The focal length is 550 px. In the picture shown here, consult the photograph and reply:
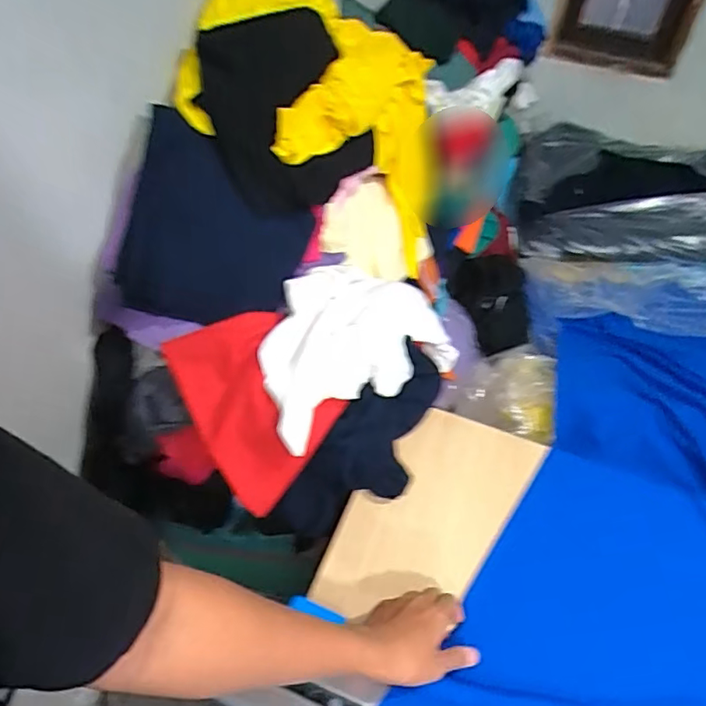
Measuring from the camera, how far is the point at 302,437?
0.768 m

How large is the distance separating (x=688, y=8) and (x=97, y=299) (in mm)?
1859

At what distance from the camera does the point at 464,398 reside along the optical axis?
1108 millimetres

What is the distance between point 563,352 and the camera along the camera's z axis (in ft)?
3.848

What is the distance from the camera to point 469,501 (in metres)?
0.771

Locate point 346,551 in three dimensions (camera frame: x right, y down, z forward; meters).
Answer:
(-0.008, 0.257, 0.719)

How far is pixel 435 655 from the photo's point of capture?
0.556 m

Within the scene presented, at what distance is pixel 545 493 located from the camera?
790 millimetres

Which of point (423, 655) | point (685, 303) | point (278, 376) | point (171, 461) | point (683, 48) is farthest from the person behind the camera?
point (683, 48)

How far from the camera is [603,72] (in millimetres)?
2006

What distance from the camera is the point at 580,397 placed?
1027mm

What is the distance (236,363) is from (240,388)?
37 mm

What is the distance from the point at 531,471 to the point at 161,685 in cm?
58.0

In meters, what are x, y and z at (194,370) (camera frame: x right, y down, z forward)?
(-0.239, 0.026, 0.835)

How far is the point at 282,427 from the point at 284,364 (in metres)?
0.091

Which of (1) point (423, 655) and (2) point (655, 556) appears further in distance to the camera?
(2) point (655, 556)

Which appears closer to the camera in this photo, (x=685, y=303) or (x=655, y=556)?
(x=655, y=556)

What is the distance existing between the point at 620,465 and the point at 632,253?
977 mm

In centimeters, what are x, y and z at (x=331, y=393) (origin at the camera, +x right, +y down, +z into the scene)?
(-3.0, 5.7, 78.4)

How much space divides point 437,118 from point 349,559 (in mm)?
1124

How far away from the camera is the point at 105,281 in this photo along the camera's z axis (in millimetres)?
806

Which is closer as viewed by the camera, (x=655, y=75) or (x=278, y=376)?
(x=278, y=376)

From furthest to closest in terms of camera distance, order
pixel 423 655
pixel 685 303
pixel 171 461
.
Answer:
pixel 685 303
pixel 171 461
pixel 423 655
